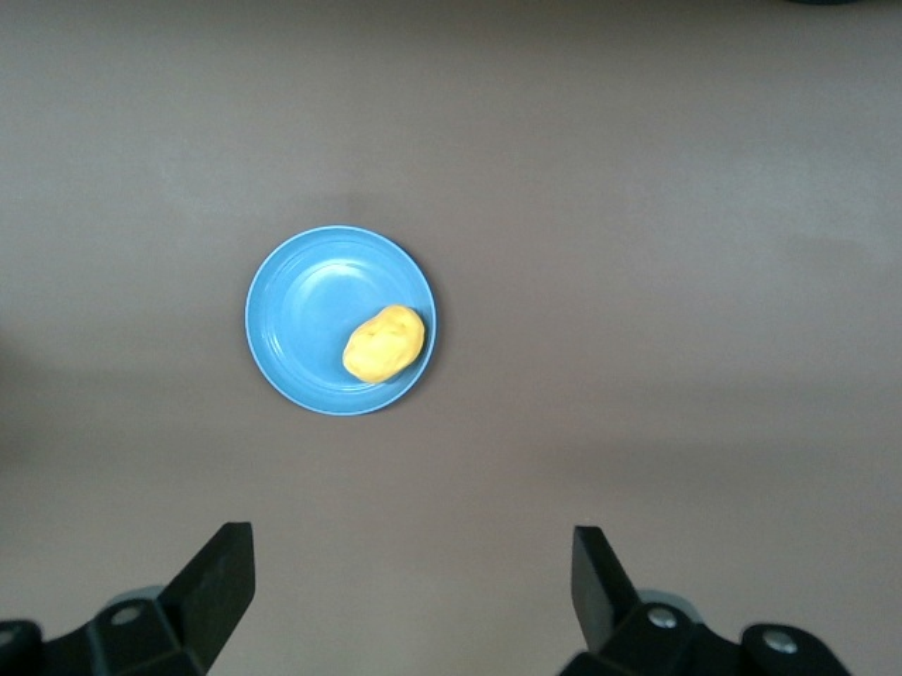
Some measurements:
How far forward along the gripper's axis does the potato at (384, 342) sit relative to the gripper's fingertips? About 15.0 inches
How far to the side of the end effector does the potato at (384, 342) lie? Left: 2.2 inches
How much higher or lower than the tool line is the potato at (384, 342), as seen by the wrist camera? Up: 0.5 inches
